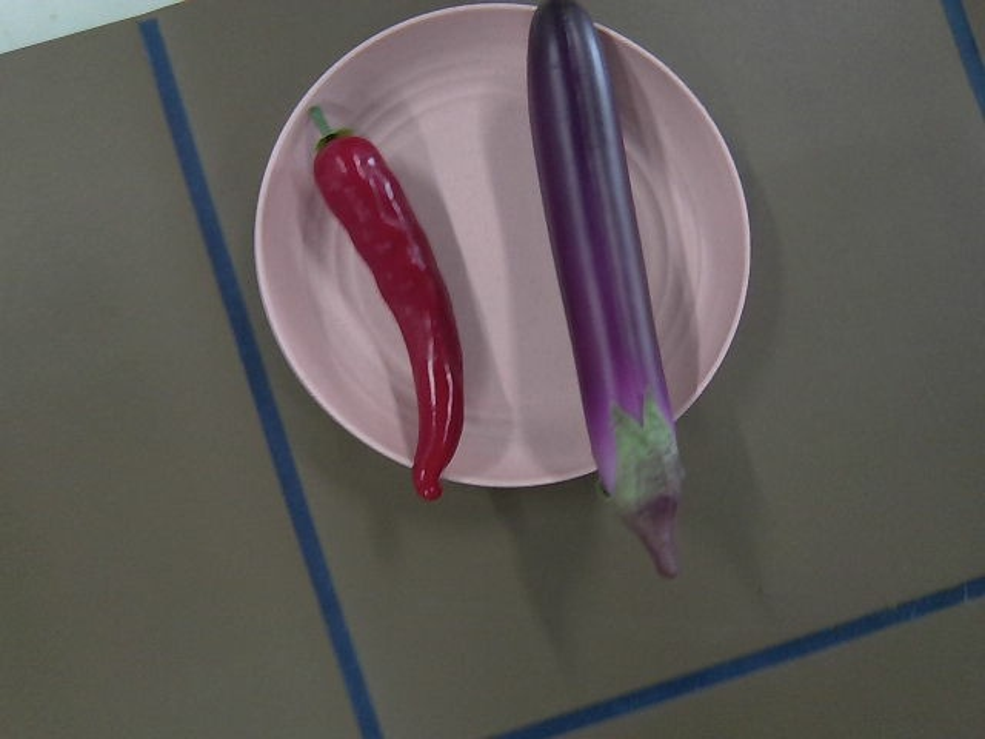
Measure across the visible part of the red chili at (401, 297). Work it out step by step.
Actual size ≈ 15.7 cm
Edges: (347, 129), (452, 453)
Apparent size = sqrt((452 - 347)^2 + (453 - 129)^2) = 341 px
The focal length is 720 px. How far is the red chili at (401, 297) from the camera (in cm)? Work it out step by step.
Distance from the camera = focal length * actual size / apparent size = 720 * 15.7 / 341 = 33.1 cm
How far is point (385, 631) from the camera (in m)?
0.338
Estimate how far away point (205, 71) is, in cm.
35.3
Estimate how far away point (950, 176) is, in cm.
36.8
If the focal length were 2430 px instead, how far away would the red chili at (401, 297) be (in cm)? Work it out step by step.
Distance from the camera = focal length * actual size / apparent size = 2430 * 15.7 / 341 = 111.9 cm
